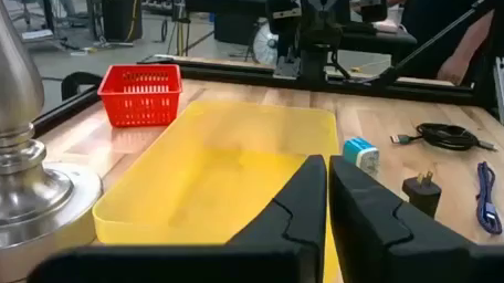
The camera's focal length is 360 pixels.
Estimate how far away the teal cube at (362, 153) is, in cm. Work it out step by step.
True size ≈ 4.9 cm
Endpoints: (345, 143), (378, 163)
Apparent size = sqrt((378 - 345)^2 + (163 - 143)^2) = 39 px
Distance = focal length * true size / apparent size = 360 * 4.9 / 39 = 45.2 cm
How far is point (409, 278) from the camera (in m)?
0.050
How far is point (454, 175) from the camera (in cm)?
49.2
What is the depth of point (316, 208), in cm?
7.1
